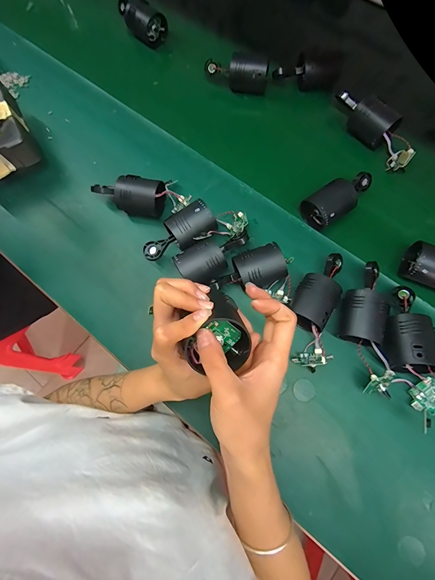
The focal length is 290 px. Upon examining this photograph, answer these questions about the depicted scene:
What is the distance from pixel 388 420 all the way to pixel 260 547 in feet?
0.769

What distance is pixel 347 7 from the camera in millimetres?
695

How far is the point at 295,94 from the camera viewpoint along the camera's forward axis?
57.6cm

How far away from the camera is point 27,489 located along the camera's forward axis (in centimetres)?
20.8

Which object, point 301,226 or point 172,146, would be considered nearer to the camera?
point 301,226

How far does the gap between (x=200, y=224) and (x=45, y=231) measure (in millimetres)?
280

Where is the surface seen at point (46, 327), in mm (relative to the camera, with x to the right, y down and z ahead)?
(-688, 153, 1171)

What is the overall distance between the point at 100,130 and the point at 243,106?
297mm

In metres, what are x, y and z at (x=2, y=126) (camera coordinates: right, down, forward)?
(-0.344, -0.261, 0.466)

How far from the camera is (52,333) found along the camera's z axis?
3.860 feet

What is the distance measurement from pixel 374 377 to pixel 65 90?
2.428 feet

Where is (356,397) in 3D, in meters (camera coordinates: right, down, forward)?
(0.189, 0.146, 0.398)

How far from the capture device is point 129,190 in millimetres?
441

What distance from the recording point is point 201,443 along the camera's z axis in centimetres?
40.1

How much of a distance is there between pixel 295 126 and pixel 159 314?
582 mm

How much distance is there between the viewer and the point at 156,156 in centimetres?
51.4

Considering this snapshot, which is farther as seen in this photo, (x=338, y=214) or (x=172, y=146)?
(x=172, y=146)

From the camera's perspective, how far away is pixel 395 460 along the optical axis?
380 mm

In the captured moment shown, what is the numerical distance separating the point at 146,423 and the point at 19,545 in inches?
6.36

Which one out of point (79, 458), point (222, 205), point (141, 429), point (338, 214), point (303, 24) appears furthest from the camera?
point (303, 24)

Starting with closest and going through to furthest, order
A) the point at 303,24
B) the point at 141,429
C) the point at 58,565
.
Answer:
the point at 58,565 → the point at 141,429 → the point at 303,24

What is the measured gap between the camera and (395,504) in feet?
1.195
